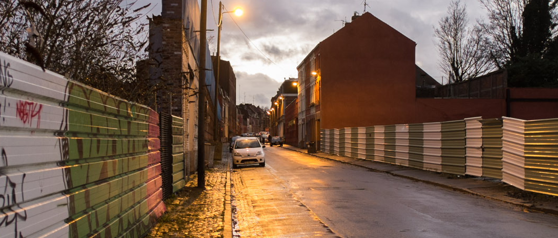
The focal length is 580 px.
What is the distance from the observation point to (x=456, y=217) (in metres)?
11.3

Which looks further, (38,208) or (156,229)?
(156,229)

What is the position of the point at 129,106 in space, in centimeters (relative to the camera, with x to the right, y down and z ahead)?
(-203, -17, 785)

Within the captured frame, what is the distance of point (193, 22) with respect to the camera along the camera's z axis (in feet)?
82.5

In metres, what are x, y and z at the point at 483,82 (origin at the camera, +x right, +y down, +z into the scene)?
(17.62, -3.10, 50.19)

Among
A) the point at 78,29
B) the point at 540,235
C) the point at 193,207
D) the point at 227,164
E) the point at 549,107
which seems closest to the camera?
the point at 78,29

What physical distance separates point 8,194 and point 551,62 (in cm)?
5525

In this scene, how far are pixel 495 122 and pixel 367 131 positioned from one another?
17.5 meters

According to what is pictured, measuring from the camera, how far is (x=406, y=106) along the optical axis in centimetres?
5106

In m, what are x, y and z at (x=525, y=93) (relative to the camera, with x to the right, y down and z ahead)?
(19.81, -2.00, 46.84)

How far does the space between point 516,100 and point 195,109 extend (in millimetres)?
30669

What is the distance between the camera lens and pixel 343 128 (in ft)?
152

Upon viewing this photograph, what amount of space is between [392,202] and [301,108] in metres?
58.2

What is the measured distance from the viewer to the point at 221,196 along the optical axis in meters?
15.6

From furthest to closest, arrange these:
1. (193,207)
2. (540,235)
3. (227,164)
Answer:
1. (227,164)
2. (193,207)
3. (540,235)

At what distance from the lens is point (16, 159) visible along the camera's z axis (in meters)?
3.89

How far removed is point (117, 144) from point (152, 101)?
702cm

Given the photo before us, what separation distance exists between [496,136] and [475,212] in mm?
6389

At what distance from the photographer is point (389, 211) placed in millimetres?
12239

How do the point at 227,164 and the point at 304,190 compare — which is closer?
the point at 304,190

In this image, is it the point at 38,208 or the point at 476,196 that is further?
the point at 476,196

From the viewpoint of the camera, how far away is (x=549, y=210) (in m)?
12.3

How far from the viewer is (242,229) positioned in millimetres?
10505
